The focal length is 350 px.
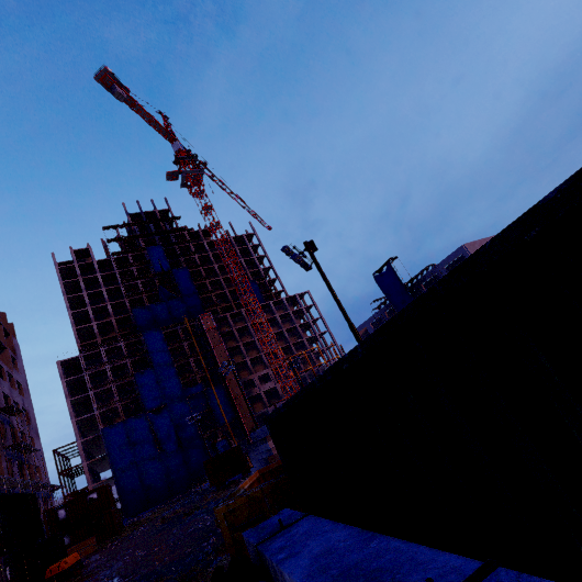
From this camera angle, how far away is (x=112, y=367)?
68.2m

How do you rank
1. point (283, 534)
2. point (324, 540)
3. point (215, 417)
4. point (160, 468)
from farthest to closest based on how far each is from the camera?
1. point (215, 417)
2. point (160, 468)
3. point (283, 534)
4. point (324, 540)

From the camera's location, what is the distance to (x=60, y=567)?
15615 mm

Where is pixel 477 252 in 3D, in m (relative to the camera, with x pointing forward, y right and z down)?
(1.29, 0.65, -0.13)

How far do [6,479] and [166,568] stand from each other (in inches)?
960

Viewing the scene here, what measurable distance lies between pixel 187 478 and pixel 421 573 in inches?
2783

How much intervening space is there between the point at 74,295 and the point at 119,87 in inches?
1775

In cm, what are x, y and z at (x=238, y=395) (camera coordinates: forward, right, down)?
(7102, -1094, 2212)

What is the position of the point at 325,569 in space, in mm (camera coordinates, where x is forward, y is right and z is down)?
(2015, 205, 1677)

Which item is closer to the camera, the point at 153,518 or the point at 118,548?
the point at 118,548

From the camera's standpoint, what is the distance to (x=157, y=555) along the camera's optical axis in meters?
12.9

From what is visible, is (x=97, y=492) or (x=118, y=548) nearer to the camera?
(x=118, y=548)

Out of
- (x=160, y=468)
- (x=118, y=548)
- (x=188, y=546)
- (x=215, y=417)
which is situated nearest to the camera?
(x=188, y=546)

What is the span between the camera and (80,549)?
26585 millimetres

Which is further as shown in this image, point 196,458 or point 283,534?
point 196,458

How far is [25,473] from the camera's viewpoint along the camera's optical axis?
37.2m

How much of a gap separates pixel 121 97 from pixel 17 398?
61.5 metres

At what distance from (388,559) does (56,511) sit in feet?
144

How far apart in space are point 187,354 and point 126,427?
18.9 meters

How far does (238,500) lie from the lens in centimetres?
567

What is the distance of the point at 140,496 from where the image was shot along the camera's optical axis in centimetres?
5677

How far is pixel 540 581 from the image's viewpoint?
1219mm

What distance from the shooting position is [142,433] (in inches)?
2435
